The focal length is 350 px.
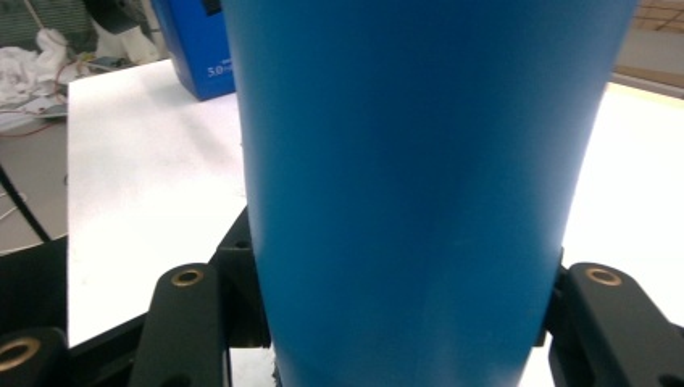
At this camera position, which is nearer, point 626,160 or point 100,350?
point 100,350

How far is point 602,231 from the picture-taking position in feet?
0.75

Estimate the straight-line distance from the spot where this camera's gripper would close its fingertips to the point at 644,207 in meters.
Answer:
0.23

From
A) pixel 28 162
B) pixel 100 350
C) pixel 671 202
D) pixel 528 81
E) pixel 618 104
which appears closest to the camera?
pixel 528 81

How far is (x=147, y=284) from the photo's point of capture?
226 millimetres

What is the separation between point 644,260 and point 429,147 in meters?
0.24

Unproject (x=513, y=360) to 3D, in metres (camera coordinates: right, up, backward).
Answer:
(0.034, -0.033, -0.069)

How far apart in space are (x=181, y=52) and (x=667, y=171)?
1.596 ft

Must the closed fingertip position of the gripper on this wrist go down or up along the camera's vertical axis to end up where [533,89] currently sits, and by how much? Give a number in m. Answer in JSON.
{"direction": "up", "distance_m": 0.019}

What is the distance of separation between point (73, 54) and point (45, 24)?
33.5 cm

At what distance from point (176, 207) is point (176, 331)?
252mm

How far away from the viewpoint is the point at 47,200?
5.920 feet

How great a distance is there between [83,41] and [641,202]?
3.92 metres

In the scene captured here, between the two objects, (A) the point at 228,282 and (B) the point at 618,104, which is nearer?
(A) the point at 228,282

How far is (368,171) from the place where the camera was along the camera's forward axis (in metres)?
0.05

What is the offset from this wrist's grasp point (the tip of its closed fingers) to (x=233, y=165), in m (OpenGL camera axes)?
(-0.109, 0.033, -0.214)

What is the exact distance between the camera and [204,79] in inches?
17.02

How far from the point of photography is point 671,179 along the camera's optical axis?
0.26 meters

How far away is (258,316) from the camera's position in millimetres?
79

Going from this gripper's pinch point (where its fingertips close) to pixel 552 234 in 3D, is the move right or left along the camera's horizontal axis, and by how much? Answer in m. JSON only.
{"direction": "right", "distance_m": 0.026}

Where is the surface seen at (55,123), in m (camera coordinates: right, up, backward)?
(-2.133, 0.523, -2.598)

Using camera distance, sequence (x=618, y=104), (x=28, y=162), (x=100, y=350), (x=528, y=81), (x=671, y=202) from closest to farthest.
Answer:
(x=528, y=81) < (x=100, y=350) < (x=671, y=202) < (x=618, y=104) < (x=28, y=162)

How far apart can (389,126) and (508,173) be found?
0.02 metres

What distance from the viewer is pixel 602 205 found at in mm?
245

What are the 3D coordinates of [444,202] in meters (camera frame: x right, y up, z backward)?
(0.014, -0.001, -0.047)

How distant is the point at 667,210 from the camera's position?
232 mm

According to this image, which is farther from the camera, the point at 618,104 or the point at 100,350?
the point at 618,104
